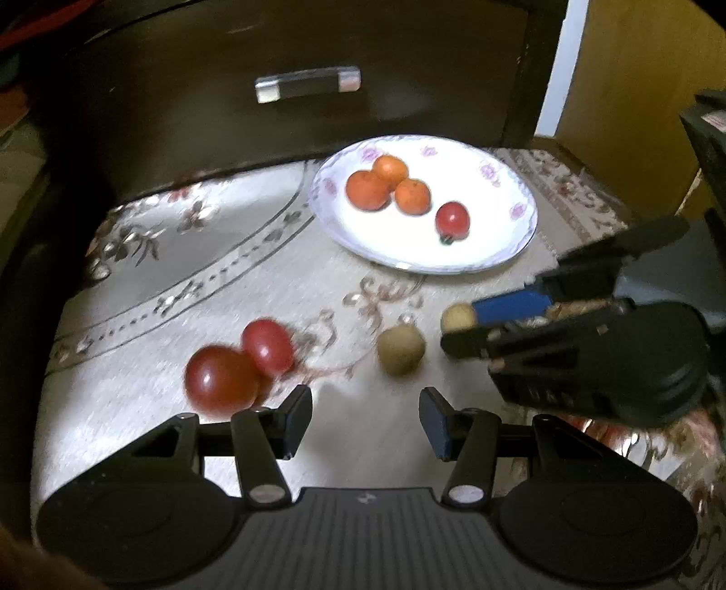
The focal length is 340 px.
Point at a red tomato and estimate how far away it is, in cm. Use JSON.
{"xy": [266, 341], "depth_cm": 17.8}
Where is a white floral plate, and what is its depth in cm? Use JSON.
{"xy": [459, 173], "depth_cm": 28.9}
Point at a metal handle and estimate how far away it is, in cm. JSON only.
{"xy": [341, 78], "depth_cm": 23.6}
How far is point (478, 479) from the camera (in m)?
0.064
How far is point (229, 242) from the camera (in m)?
0.256
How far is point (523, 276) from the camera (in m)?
0.238
